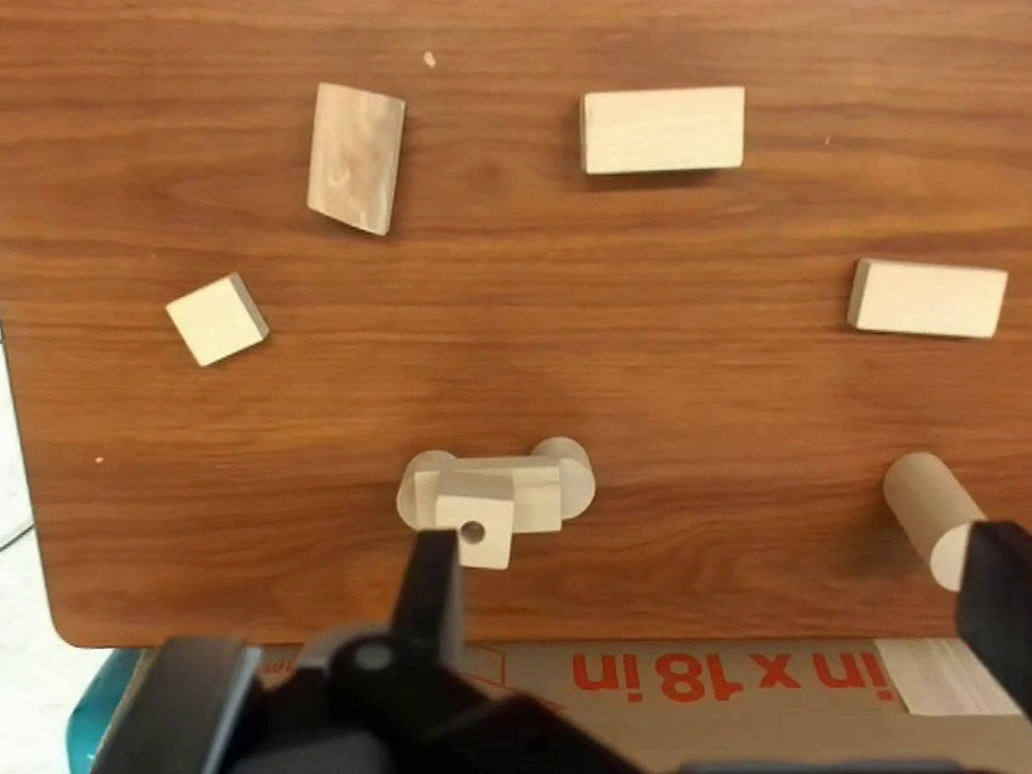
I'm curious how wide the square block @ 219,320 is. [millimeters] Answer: Around 34 millimeters, I'd say.
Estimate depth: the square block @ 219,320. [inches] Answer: It's 15.3 inches away.
